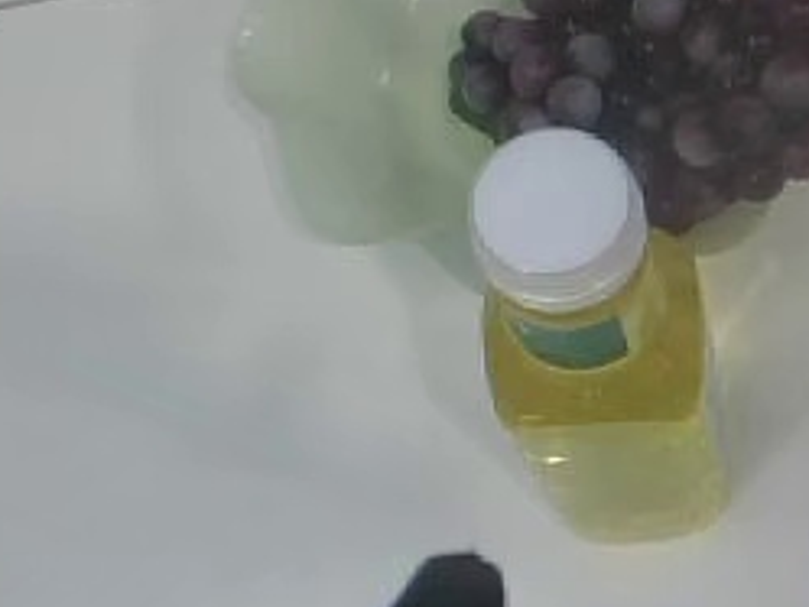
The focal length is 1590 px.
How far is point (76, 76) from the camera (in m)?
0.647
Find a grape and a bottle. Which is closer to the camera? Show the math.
Grape: pixel (573, 99), depth ≈ 53.7 cm
Bottle: pixel (596, 313), depth ≈ 38.7 cm
Depths: 38.7 < 53.7
Closer: bottle
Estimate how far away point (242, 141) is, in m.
0.625
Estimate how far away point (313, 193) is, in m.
0.554
